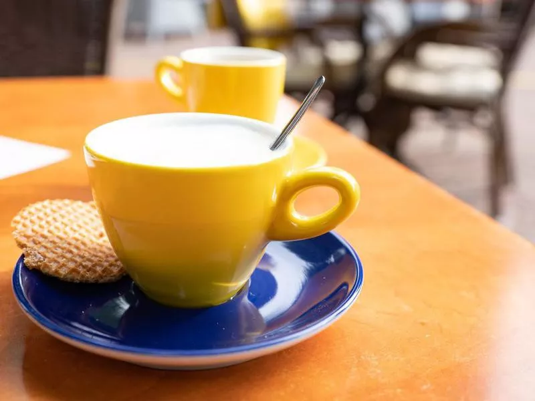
Width of the small yellow cup @ column 204, row 211 please.
a. 2.9 cm
b. 4.9 cm
c. 1.7 cm
d. 8.4 cm
d
how far away is the blue saucer @ column 210, row 331 from the camera in this shot
a. 73.8 cm
b. 41.4 cm
b
Find the real distance, not the image one, between the saucer rim @ column 193, row 354 and the metal spoon @ column 299, row 113.
a. 12.4 cm
b. 6.3 cm
a
What does the blue saucer @ column 210, row 331 measure lengthwise?
a. 29.4 cm
b. 125.8 cm
c. 60.8 cm
d. 14.2 cm
d
Before I go further, how long is the waffle cookie @ column 66, row 242?
a. 3.5 cm
b. 9.6 cm
c. 5.8 cm
d. 16.0 cm
c
